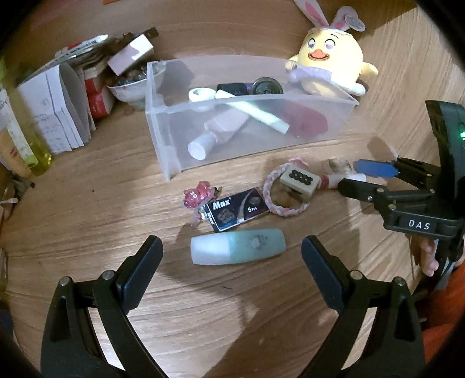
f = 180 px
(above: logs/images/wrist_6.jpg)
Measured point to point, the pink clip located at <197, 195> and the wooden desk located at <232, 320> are 4.2in apart.
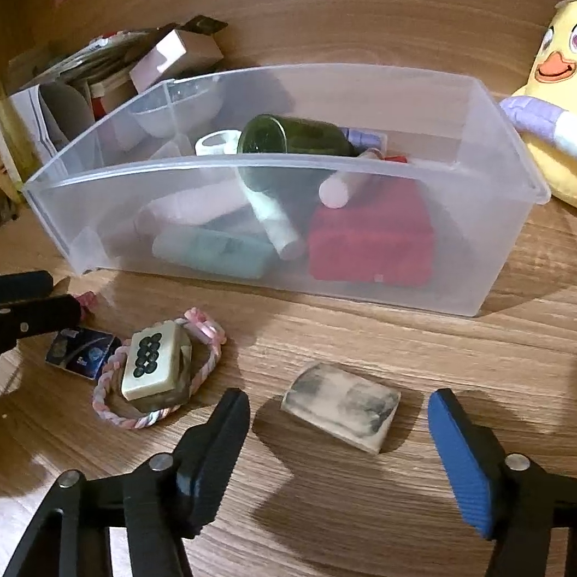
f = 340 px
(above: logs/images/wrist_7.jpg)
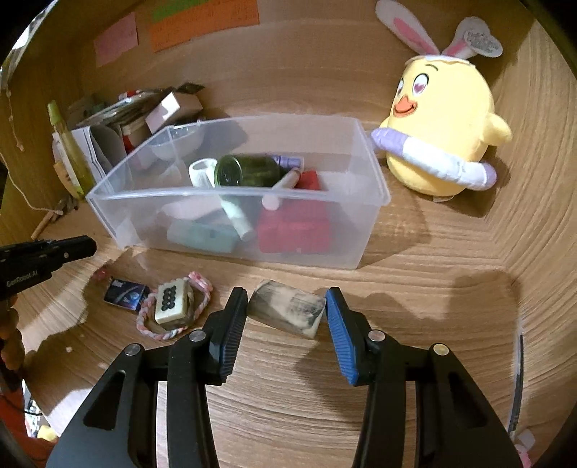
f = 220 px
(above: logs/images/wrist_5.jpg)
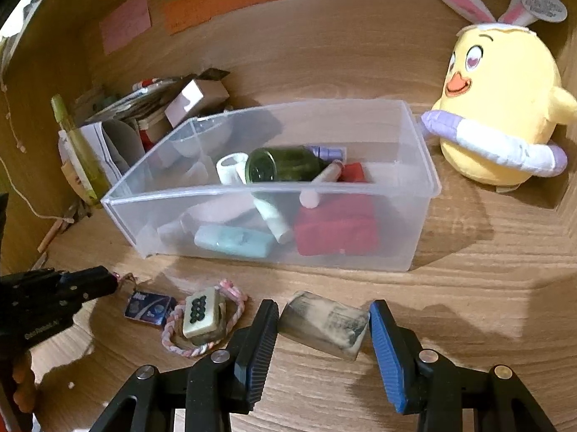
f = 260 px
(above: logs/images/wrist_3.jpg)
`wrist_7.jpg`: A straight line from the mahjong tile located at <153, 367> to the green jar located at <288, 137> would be 4.7in long.
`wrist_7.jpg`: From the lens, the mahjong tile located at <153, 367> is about 4.6in away.
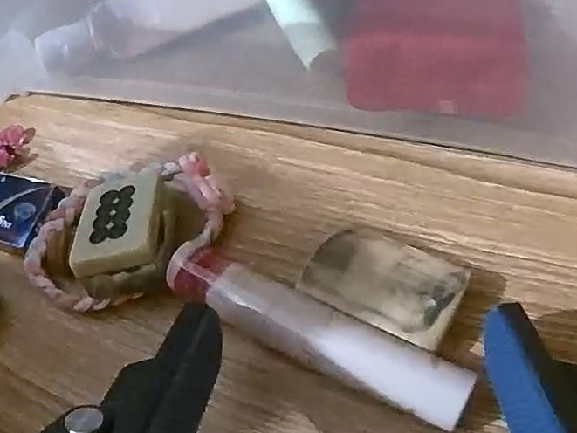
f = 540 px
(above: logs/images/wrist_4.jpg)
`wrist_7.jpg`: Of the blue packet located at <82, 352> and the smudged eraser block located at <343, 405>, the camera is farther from the blue packet.
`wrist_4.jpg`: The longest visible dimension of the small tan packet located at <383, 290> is 1.5in.
